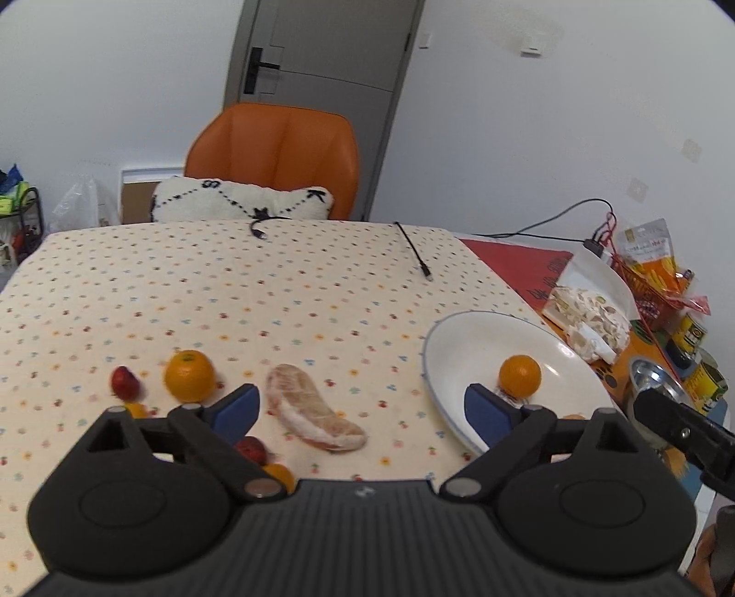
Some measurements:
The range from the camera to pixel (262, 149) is 0.842 m.
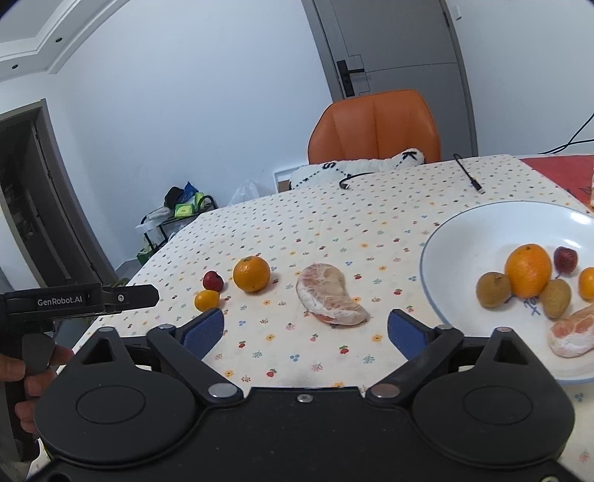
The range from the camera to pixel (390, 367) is 0.168 m.
